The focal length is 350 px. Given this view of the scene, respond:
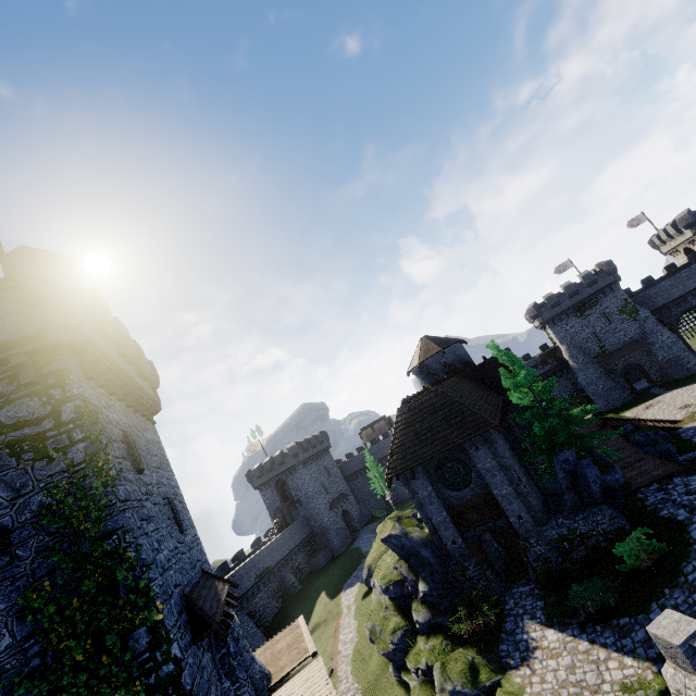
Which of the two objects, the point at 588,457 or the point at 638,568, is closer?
the point at 638,568

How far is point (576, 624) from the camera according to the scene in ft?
45.7

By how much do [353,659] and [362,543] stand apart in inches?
1003

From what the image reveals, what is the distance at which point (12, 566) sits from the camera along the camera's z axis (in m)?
8.44

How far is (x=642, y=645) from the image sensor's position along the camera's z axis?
38.8 ft

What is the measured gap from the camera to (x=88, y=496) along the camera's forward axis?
9.31 m

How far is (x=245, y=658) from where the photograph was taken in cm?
1500

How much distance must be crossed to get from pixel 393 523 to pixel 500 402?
36.3 feet

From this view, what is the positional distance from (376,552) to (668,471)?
765 inches

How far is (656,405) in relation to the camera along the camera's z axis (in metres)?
38.1

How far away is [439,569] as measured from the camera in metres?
19.0

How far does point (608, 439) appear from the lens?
81.0ft

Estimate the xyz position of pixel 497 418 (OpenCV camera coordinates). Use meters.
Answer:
(8.26, 3.87, 19.22)

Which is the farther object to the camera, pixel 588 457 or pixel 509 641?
pixel 588 457

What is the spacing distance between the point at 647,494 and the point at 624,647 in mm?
6974

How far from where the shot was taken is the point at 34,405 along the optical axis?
9805 mm

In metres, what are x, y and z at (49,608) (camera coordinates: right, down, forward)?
(-7.00, 6.11, 8.16)

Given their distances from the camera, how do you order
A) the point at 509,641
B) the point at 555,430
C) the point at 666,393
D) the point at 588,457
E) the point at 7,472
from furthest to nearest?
the point at 666,393, the point at 555,430, the point at 588,457, the point at 509,641, the point at 7,472

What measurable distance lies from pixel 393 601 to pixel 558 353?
44747 mm

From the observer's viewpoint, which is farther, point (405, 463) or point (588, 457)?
point (405, 463)

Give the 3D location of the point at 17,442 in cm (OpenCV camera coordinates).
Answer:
(-891, 254, 940)

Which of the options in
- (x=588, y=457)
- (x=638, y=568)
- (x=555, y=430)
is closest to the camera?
(x=638, y=568)

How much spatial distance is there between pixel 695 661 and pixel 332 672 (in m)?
23.4
